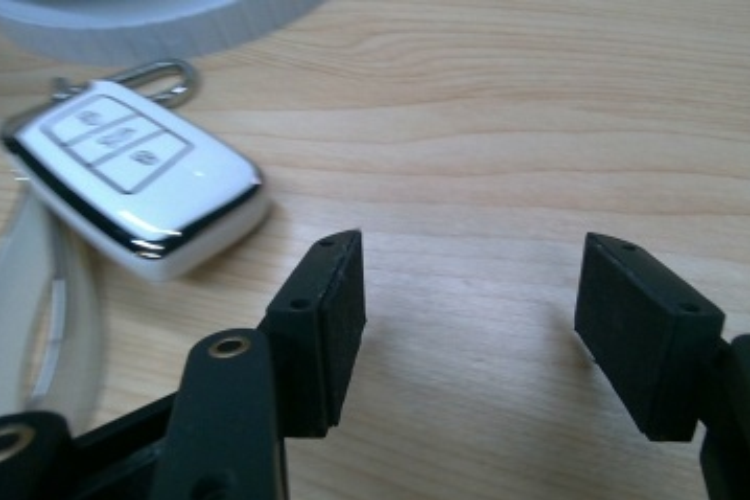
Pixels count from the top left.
If this image were split down the middle into two tiles, which tile would lack the key fob, right or left?
Answer:
right
Say someone nudges the key fob straight toward the middle of the picture. Would it slide left or right?
Answer:
right
Leaving out the nearer of the metal clip and the key fob to the camera, is the metal clip the one left?
Answer:
yes
Is it true that the metal clip is anywhere but the left half of the image?
Answer:
no
If you ran a tape measure from the lens to each object, which of the key fob or the metal clip would give the smaller reading?
Answer:
the key fob
